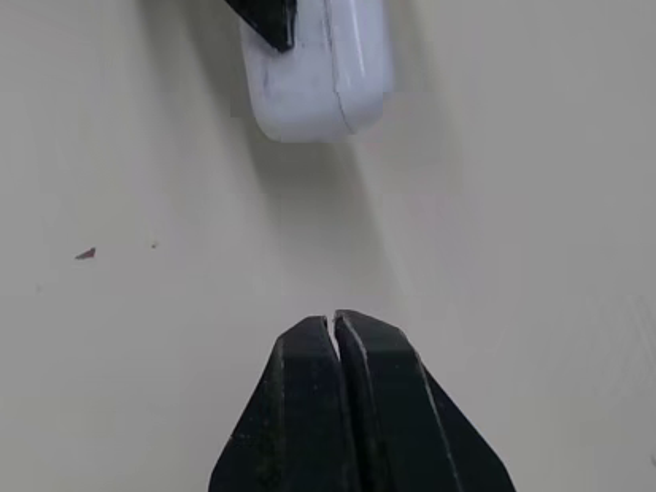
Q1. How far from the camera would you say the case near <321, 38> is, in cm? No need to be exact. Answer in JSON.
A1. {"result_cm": 19}

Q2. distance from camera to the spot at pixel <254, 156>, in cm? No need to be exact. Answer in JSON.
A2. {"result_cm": 24}

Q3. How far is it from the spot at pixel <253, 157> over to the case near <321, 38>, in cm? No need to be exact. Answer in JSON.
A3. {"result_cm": 6}

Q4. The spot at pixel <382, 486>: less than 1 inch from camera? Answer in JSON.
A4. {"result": false}

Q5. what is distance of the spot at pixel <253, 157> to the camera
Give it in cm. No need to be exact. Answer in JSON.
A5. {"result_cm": 24}

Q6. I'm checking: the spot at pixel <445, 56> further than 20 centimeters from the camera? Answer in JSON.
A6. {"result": true}

